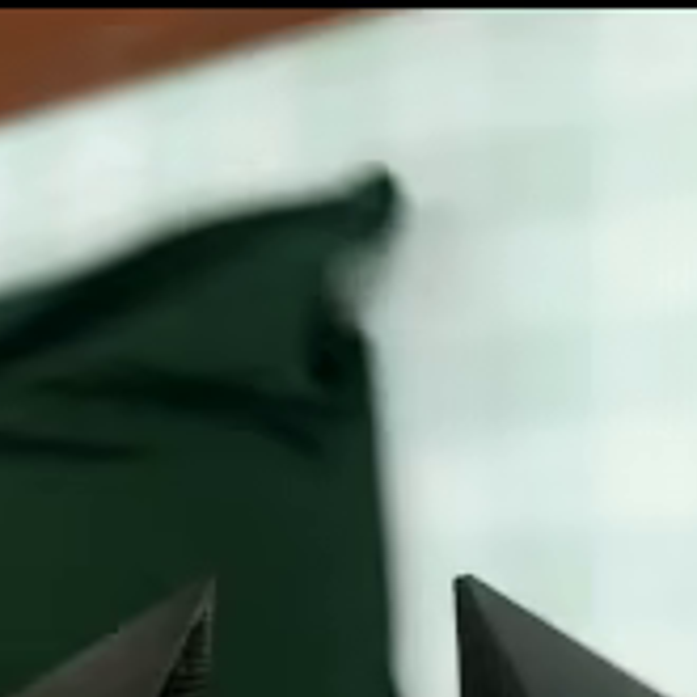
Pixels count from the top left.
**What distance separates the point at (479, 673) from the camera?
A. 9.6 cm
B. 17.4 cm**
B

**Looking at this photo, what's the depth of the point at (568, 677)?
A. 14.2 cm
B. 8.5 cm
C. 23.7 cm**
A

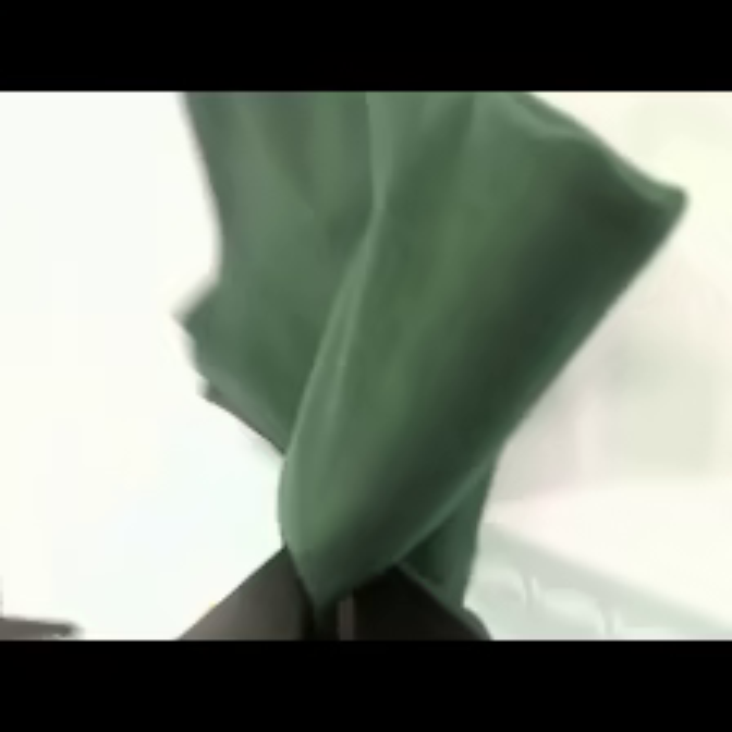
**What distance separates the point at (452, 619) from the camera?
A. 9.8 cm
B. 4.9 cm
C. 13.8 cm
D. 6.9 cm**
C

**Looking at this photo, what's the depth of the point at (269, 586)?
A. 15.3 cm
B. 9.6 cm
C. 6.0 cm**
A

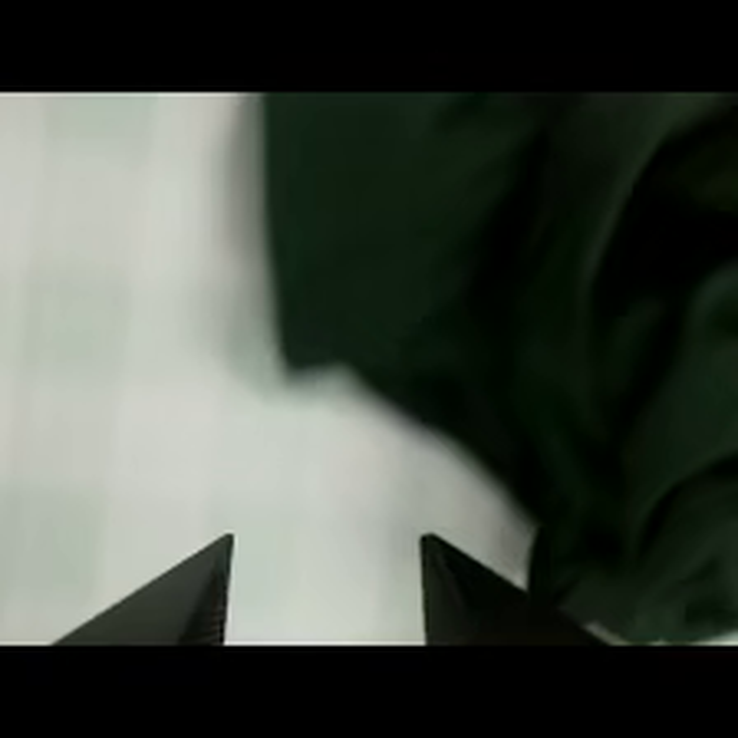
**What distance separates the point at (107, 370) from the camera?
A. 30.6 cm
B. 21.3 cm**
A

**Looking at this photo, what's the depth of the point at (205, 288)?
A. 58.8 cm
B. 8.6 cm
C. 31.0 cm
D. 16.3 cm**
C

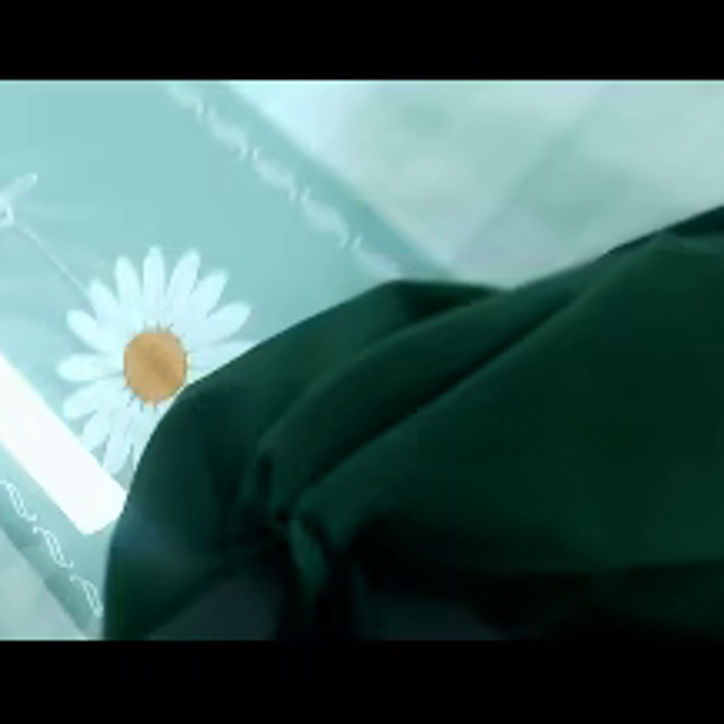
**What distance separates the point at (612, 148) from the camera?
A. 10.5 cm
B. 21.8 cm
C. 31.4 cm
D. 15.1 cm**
C

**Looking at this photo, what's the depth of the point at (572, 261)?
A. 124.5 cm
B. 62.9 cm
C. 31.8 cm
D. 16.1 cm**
C

